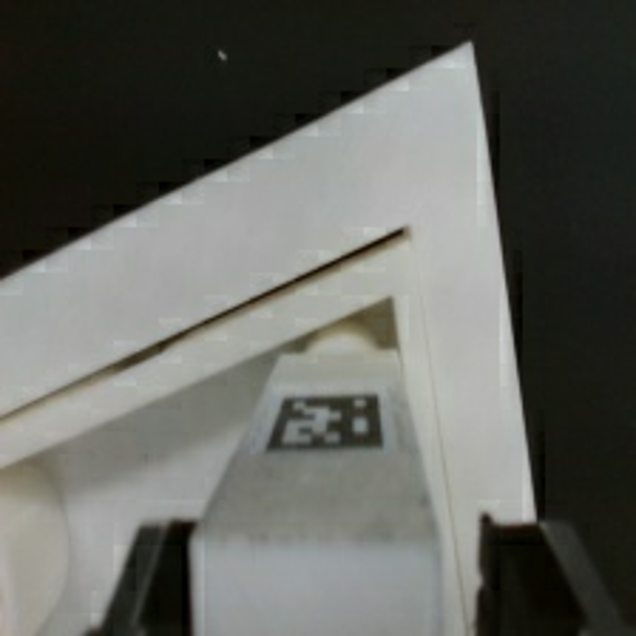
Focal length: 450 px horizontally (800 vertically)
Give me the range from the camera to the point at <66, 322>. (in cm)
11.9 cm

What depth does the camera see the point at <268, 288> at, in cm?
11.4 cm

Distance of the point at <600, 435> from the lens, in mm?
137 mm

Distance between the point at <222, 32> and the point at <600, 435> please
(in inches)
5.3 in

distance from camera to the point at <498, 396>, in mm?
110 mm

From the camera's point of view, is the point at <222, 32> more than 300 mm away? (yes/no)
no

